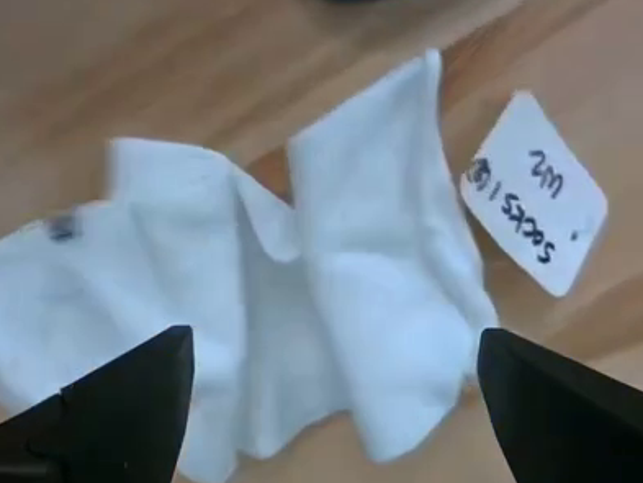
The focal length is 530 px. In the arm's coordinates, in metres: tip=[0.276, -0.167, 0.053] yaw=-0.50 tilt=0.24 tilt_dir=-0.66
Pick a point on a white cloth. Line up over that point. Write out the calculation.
White cloth: pixel (326, 292)
Where the gripper would land: (291, 285)
Gap right in the image: about 0.007 m
Gap up in the image: about 0.002 m
Image right, in the arm's axes = (cos(yaw), sin(yaw)) = (cos(-0.50), sin(-0.50)) = (0.878, -0.479)
Image up, in the arm's axes = (-sin(yaw), cos(yaw)) = (0.479, 0.878)
Move = gap right * image right + gap up * image up = 0.007 * (0.878, -0.479) + 0.002 * (0.479, 0.878) = (0.007, -0.002) m
New position = tip + move = (0.276, -0.167) + (0.007, -0.002) = (0.283, -0.169) m
Distance to move = sqrt(0.007^2 + (-0.002)^2) = 0.007 m
Already lined up (within 0.02 m)? 0.007 < 0.02, so yes
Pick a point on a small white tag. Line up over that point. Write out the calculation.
Small white tag: pixel (530, 192)
Where the gripper would land: (291, 285)
Gap right in the image: about 0.071 m
Gap up in the image: about 0.020 m
Image right, in the arm's axes = (cos(yaw), sin(yaw)) = (cos(-0.50), sin(-0.50)) = (0.878, -0.479)
Image up, in the arm's axes = (-sin(yaw), cos(yaw)) = (0.479, 0.878)
Move = gap right * image right + gap up * image up = 0.071 * (0.878, -0.479) + 0.020 * (0.479, 0.878) = (0.072, -0.016) m
New position = tip + move = (0.276, -0.167) + (0.072, -0.016) = (0.348, -0.183) m
Distance to move = sqrt(0.072^2 + (-0.016)^2) = 0.074 m
Already lined up (within 0.02 m)? 0.074 >= 0.02, so no
